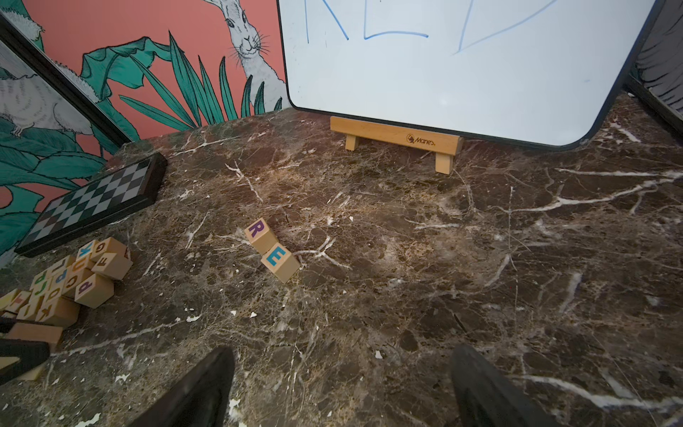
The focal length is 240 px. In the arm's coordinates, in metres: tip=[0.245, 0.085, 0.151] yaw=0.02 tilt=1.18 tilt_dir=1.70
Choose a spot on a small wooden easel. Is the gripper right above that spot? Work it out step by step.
Small wooden easel: at (444, 144)
Where the gripper would land: (383, 399)
Error right in the image ≈ 0.104 m
Error up in the image ≈ 0.223 m
Image right, in the arm's axes = (cos(yaw), sin(yaw)) = (cos(0.02), sin(0.02)) = (1.000, 0.020)
Image up, in the arm's axes = (-sin(yaw), cos(yaw)) = (-0.020, 1.000)
Move = error right × image right + error up × image up = 0.104 × (1.000, 0.020) + 0.223 × (-0.020, 1.000) = (0.100, 0.225) m
Goal = tip + move = (0.245, 0.085) + (0.100, 0.225) = (0.345, 0.310) m
Distance to move = √(0.100² + 0.225²) = 0.246 m
Lined up (within 0.02 m)? 0.246 ≥ 0.02, so no
